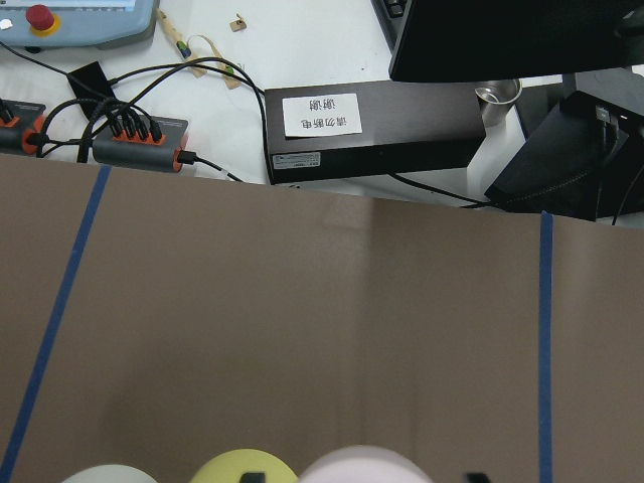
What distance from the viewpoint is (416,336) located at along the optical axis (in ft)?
1.246

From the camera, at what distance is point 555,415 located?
0.361 meters

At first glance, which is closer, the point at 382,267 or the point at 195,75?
the point at 382,267

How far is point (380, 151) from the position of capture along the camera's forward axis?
490 millimetres

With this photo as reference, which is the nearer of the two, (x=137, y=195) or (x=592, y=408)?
(x=592, y=408)

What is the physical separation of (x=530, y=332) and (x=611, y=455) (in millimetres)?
105

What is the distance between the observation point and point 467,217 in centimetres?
41.4

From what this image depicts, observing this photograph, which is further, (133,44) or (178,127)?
(133,44)

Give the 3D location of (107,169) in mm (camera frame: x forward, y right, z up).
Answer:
(427, -198, 65)

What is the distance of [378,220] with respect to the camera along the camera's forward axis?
0.412 m

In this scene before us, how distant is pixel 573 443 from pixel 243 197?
13.10 inches

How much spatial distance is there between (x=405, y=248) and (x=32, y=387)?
321mm

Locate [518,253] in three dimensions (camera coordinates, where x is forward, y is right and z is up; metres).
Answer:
(0.403, 0.169, -0.011)

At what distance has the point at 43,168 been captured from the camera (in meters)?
0.426

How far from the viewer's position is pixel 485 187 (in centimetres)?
53.3

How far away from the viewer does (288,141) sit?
18.88 inches

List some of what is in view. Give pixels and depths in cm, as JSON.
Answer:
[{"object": "dark box", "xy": [372, 132], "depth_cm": 48.4}]

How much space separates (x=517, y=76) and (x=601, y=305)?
0.214 m
